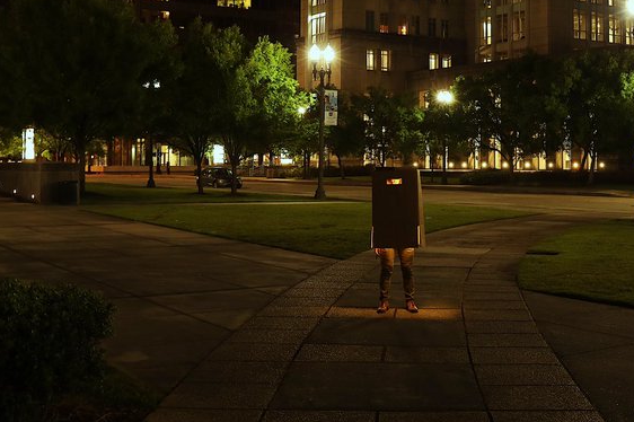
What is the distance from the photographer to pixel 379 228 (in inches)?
420

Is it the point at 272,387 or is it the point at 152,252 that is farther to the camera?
the point at 152,252

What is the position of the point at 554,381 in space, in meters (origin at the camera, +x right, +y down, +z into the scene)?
(2.16, 1.55, 7.63)

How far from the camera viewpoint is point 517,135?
6487 cm

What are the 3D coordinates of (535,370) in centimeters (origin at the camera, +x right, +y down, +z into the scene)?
(210, 152, 807)

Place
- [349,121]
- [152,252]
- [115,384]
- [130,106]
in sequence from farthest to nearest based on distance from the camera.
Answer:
[349,121] > [130,106] > [152,252] > [115,384]

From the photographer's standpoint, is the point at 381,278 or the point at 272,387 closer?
the point at 272,387

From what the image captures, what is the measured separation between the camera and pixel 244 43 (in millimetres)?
56606

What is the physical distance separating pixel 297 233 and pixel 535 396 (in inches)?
615

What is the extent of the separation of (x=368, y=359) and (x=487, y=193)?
144ft

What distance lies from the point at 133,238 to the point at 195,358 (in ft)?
44.0

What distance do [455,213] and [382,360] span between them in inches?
892

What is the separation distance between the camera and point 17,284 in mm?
6995

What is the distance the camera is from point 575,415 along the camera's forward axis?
662 cm

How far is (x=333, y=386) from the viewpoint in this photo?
7729 mm

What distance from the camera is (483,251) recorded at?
18.7 m

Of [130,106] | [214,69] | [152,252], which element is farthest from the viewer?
[214,69]

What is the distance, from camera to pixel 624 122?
57.3 metres

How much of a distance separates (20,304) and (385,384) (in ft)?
10.4

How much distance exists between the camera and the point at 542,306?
11.6 meters

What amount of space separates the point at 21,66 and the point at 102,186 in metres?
19.7

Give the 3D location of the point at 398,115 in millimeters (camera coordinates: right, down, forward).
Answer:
(7728, -9005, 78634)

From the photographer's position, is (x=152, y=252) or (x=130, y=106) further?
(x=130, y=106)
